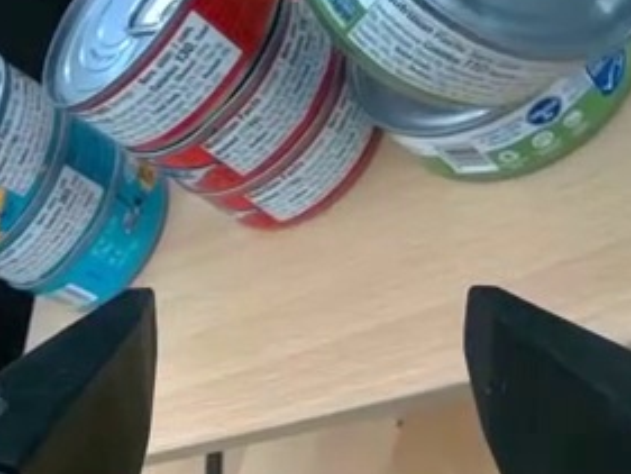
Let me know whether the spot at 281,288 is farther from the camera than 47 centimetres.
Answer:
no
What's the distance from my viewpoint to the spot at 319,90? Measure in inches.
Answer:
roughly 9.5 inches
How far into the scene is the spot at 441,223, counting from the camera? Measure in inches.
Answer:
roughly 9.6 inches
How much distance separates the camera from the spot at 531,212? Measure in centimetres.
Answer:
roughly 22.7 centimetres
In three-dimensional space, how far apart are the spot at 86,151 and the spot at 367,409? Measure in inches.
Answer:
roughly 6.3 inches
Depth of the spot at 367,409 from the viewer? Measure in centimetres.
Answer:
roughly 23.6 centimetres
